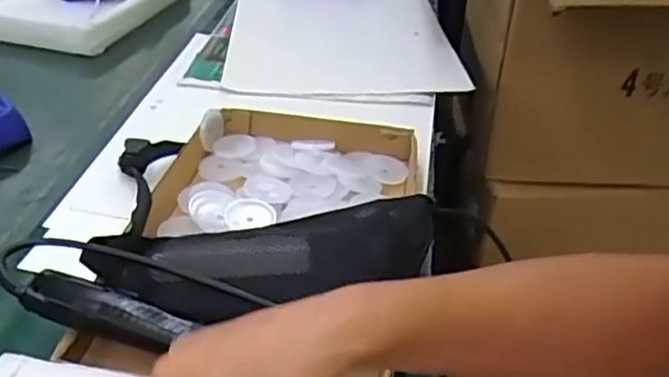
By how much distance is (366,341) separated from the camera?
1.184 ft

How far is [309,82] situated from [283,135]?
0.632 m

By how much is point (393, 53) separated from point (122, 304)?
2.869 ft

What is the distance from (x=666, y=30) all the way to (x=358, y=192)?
0.609 metres

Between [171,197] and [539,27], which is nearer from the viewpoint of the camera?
[171,197]

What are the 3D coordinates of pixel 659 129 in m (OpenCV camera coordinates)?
(0.555, -0.101, 1.139)

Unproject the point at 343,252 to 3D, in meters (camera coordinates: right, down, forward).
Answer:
(0.008, 0.057, 0.592)

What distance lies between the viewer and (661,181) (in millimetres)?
1183

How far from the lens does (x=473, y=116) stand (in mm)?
1291

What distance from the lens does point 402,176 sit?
76.7 centimetres

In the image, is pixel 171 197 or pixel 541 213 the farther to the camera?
pixel 541 213

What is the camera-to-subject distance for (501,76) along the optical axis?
3.403ft

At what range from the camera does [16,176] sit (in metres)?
0.759

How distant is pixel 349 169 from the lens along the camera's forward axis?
0.749 metres

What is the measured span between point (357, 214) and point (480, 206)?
0.640 meters

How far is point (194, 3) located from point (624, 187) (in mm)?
859

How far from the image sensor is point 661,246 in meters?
1.245

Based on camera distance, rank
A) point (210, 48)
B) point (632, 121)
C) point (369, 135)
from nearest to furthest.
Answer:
point (369, 135) → point (210, 48) → point (632, 121)

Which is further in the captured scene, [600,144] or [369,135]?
[600,144]

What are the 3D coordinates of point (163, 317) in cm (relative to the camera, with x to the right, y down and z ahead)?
(-13.5, 10.1, 52.6)

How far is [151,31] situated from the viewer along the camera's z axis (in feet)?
3.699

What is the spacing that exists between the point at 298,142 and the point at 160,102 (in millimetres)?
233

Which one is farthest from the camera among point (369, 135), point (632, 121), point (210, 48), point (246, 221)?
point (632, 121)
